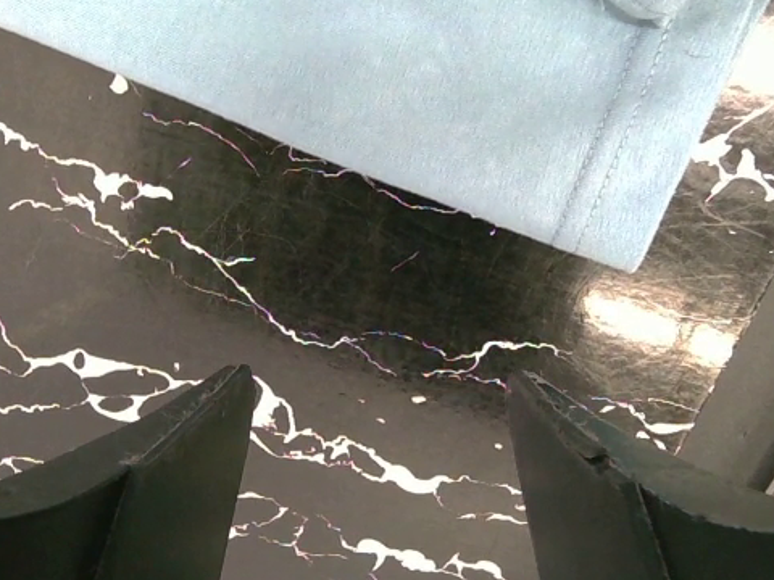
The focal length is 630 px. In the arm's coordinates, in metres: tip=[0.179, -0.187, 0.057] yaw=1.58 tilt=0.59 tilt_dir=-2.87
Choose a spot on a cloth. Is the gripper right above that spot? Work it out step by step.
Cloth: at (520, 70)
Going straight down, the gripper lands at: (408, 324)
Gap right in the picture: about 0.029 m
Gap up in the picture: about 0.075 m
Picture right, in the arm's axes = (cos(yaw), sin(yaw)) = (cos(1.58), sin(1.58)) = (-0.009, 1.000)
Picture up, in the arm's axes = (-sin(yaw), cos(yaw)) = (-1.000, -0.009)
Move = gap right * picture right + gap up * picture up = 0.029 * (-0.009, 1.000) + 0.075 * (-1.000, -0.009) = (-0.075, 0.028) m
Goal = tip + move = (0.179, -0.187) + (-0.075, 0.028) = (0.104, -0.159) m
Distance to move = sqrt((-0.075)^2 + 0.028^2) = 0.080 m
Lined up (within 0.02 m)? 0.080 >= 0.02, so no
